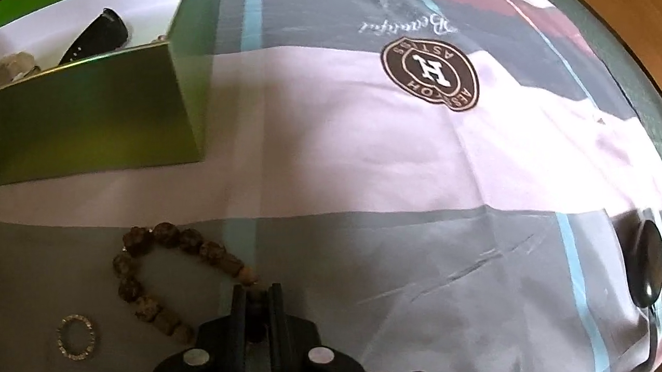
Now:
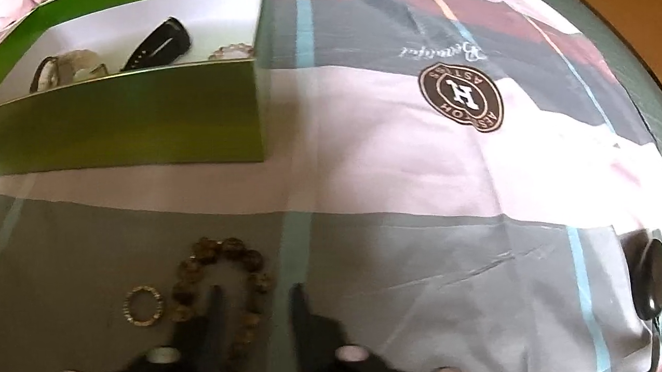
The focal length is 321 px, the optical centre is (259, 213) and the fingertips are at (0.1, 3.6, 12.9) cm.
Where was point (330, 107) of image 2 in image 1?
[279, 92]
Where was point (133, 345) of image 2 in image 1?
out of view
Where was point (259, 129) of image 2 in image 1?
[189, 122]
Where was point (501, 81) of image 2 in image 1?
[474, 54]
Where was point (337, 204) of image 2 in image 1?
[286, 206]
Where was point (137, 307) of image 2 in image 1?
[71, 338]
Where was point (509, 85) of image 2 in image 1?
[483, 59]
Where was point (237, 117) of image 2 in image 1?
[164, 110]
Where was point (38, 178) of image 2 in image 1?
out of view
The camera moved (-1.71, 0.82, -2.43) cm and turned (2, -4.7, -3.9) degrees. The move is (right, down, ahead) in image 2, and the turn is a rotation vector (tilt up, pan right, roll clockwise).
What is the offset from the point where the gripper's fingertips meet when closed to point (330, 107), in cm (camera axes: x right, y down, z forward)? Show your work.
Match in image 1: (279, 92)
Lens distortion: too large to triangulate
Estimated depth ≈ 20.8 cm
Right of the camera ≈ 4.9 cm
Down from the camera ≈ -7.3 cm
From the fingertips = (right, down, depth) - fingertips = (4.9, -7.3, 20.8) - (0.1, 3.6, 12.9) = (4.8, -10.9, 7.9) cm
Between the fingers? no
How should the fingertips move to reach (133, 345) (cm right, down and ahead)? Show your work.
Match in image 1: out of view, so can't triangulate
Estimated depth ≈ 14.1 cm
Right of the camera ≈ -6.2 cm
Down from the camera ≈ 6.6 cm
From the fingertips = (right, down, depth) - fingertips = (-6.2, 6.6, 14.1) - (0.1, 3.6, 12.9) = (-6.3, 3.0, 1.2) cm
Between the fingers? no
